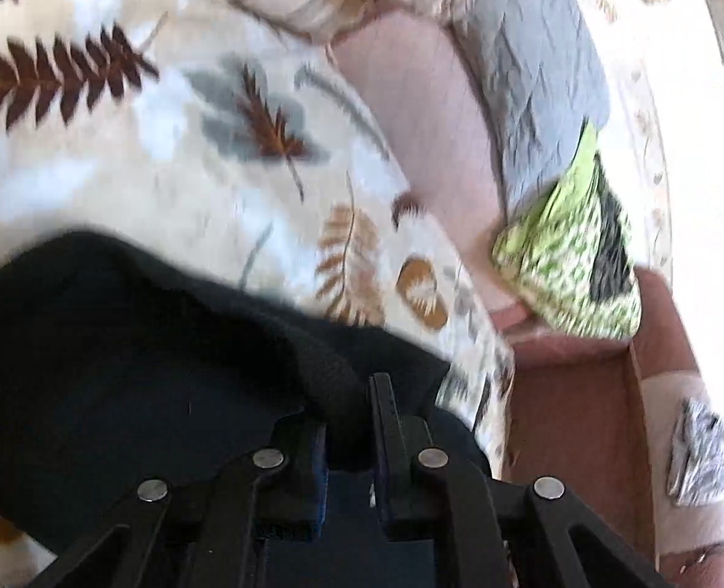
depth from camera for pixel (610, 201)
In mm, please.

around 690 mm

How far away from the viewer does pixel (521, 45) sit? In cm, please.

around 46.4 cm

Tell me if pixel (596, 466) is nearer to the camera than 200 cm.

yes

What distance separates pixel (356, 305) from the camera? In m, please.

around 0.352 m

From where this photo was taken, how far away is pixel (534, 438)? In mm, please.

around 785 mm

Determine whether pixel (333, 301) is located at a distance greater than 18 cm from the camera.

yes

